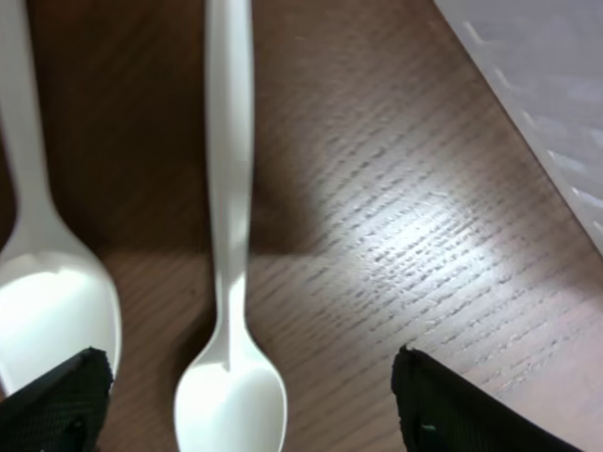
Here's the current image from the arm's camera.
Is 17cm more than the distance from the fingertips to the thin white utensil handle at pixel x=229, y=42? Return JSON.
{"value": true}
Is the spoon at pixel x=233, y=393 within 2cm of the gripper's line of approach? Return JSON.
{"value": false}
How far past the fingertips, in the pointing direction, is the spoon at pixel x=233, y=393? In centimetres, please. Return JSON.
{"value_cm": 2.4}
